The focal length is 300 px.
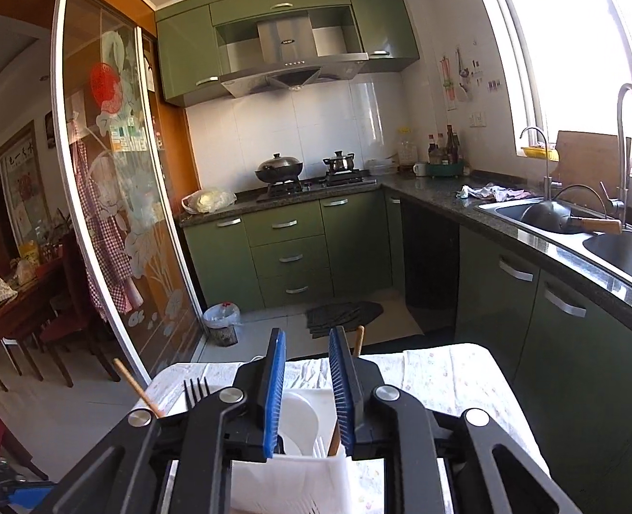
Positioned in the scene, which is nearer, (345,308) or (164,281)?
(164,281)

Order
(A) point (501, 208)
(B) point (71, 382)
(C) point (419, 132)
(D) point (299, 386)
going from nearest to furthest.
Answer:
(D) point (299, 386), (A) point (501, 208), (B) point (71, 382), (C) point (419, 132)

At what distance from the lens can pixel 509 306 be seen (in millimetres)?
669

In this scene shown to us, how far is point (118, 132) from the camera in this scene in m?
1.133

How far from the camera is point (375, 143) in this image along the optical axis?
7.176 feet

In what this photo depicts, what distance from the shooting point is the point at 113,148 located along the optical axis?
42.96 inches

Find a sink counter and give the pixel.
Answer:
(594, 247)

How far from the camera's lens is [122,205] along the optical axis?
1.154 metres

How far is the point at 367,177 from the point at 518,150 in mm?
1127

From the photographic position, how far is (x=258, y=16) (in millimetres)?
1465

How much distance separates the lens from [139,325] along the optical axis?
44.74 inches

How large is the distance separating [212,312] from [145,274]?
0.639 meters

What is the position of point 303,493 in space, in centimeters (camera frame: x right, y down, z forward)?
(-0.7, 17.9, 17.3)

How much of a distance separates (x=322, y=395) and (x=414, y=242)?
1.295m

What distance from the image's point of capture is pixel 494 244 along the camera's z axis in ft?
2.334

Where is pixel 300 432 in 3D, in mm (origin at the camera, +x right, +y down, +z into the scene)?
(-11, 133, 198)

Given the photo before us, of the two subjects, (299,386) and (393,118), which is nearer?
(299,386)

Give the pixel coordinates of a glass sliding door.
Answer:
[111,238]

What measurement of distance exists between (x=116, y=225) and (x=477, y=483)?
1.400 meters
